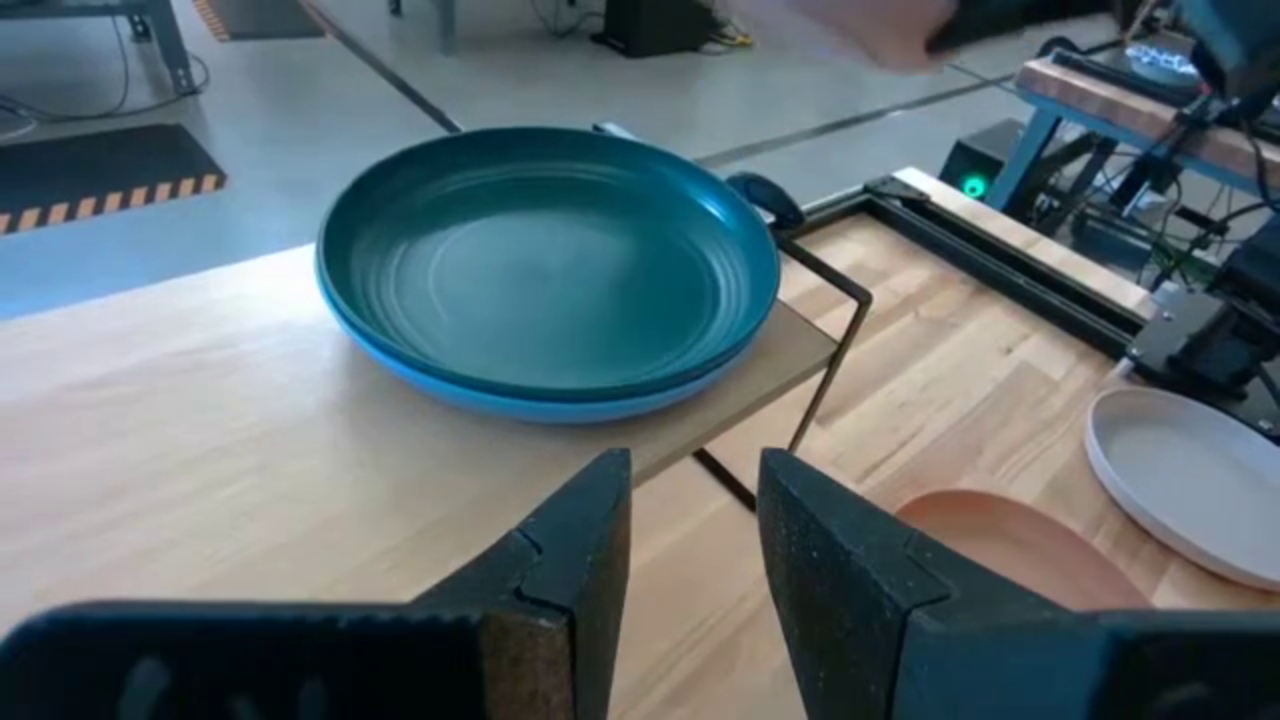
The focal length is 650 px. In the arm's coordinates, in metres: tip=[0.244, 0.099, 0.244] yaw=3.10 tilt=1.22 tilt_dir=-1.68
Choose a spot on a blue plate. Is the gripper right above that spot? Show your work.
Blue plate: at (503, 387)
Spot straight below the gripper: below the image
Offset right in the image ≈ -0.047 m
Offset up in the image ≈ 0.094 m
Image right, in the arm's axes = (cos(yaw), sin(yaw)) = (cos(3.10), sin(3.10)) = (-0.999, 0.042)
Image up, in the arm's axes = (-sin(yaw), cos(yaw)) = (-0.042, -0.999)
Move = offset right × image right + offset up × image up = -0.047 × (-0.999, 0.042) + 0.094 × (-0.042, -0.999) = (0.043, -0.096) m
New position = tip + move = (0.244, 0.099) + (0.043, -0.096) = (0.287, 0.003) m
Distance to move = √(0.043² + (-0.096)²) = 0.105 m
Lined up (within 0.02 m)? 0.105 ≥ 0.02, so no
